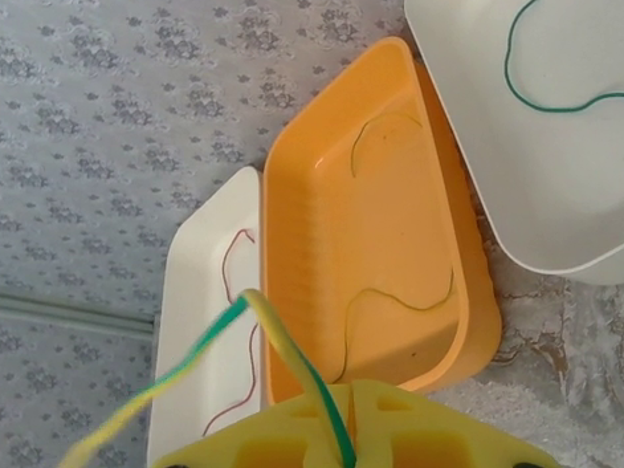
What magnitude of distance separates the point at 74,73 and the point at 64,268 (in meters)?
0.411

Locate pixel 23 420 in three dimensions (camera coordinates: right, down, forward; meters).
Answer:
(-0.452, 0.292, 0.848)

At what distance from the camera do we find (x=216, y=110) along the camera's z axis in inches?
24.91

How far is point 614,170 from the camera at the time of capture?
0.359m

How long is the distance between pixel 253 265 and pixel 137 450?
0.437 meters

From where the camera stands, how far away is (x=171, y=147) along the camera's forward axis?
676 millimetres

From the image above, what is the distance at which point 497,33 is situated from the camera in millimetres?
484

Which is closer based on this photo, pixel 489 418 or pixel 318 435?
pixel 318 435

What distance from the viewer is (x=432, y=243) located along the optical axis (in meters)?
0.482

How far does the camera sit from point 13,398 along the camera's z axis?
855 mm

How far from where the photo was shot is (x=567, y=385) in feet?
1.154

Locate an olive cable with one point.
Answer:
(403, 297)

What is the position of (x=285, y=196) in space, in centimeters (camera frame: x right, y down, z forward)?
(-3.2, -4.6, 63.8)

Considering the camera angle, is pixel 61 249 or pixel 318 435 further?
pixel 61 249

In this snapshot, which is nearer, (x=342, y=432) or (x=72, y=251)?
(x=342, y=432)

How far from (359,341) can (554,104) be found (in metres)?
0.288

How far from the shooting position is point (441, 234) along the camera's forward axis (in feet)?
1.560

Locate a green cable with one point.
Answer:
(583, 106)

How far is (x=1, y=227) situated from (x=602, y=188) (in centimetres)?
77.6
